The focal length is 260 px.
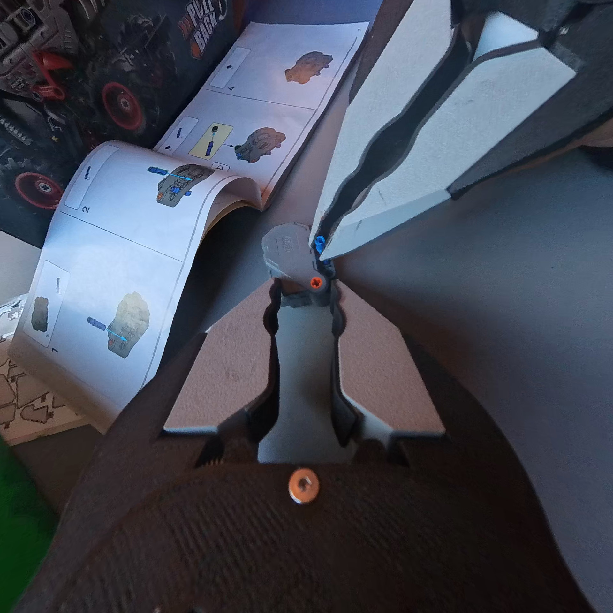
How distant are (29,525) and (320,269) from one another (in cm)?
20.5

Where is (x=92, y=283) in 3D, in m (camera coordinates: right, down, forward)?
(-0.138, -0.015, 0.165)

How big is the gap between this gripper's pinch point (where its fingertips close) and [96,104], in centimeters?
19.4

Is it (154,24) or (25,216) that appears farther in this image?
(154,24)

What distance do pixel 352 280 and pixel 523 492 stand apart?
0.406 ft

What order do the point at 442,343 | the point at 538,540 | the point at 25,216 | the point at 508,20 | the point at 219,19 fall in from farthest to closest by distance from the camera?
the point at 219,19 > the point at 25,216 > the point at 442,343 > the point at 508,20 > the point at 538,540

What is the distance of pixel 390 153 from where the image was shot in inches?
4.73

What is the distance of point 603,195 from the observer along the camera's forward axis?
15.2cm

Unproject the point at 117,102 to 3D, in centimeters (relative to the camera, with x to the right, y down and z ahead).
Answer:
(-13.9, -15.0, 18.9)

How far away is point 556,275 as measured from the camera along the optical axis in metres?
0.144

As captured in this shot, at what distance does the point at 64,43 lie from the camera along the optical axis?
15.5 centimetres

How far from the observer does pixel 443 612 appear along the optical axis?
3.7cm

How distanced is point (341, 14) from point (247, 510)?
0.371m

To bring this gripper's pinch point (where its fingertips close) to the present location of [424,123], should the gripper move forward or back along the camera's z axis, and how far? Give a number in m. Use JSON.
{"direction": "back", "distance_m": 0.057}

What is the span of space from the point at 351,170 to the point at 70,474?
0.765 ft

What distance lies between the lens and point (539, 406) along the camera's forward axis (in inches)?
5.00

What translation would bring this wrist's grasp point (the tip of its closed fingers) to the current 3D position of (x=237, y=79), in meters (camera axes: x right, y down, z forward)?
(-0.064, -0.195, 0.086)

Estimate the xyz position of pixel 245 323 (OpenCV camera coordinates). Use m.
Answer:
(-0.023, 0.006, 0.098)

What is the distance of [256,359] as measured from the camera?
83 mm

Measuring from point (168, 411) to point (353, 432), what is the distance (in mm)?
50

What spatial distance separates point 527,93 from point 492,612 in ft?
0.406

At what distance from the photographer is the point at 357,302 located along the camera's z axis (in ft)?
0.363

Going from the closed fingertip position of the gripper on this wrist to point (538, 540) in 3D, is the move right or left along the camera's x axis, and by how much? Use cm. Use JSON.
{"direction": "right", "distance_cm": 4.2}

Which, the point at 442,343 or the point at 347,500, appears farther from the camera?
the point at 442,343

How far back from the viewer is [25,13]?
13.8cm

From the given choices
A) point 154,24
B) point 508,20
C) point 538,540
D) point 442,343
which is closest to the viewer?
point 538,540
